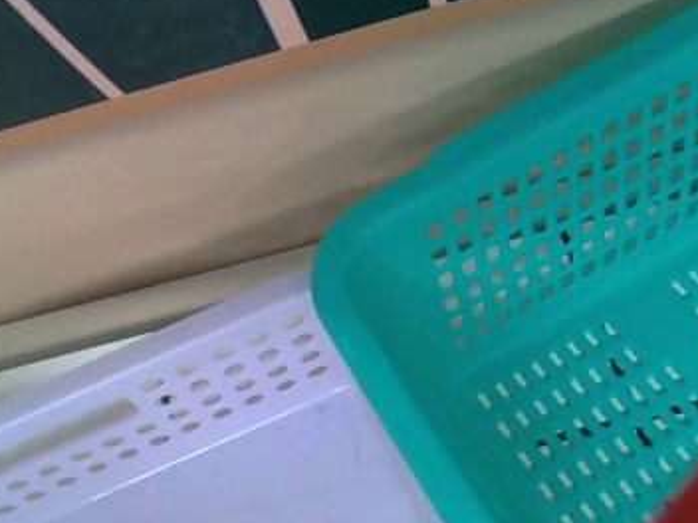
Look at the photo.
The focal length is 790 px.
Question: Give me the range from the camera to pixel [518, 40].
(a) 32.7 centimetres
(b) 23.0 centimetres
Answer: (a) 32.7 centimetres

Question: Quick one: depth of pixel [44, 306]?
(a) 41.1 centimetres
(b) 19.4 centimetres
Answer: (a) 41.1 centimetres

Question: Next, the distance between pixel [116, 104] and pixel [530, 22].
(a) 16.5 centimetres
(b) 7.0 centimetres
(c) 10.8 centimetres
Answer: (a) 16.5 centimetres

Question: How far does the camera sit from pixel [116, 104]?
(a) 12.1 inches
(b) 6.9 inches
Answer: (a) 12.1 inches

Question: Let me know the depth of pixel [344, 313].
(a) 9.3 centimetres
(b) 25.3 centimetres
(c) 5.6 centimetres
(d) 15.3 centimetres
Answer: (b) 25.3 centimetres

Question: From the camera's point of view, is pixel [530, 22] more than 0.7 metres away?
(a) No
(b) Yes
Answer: (a) No

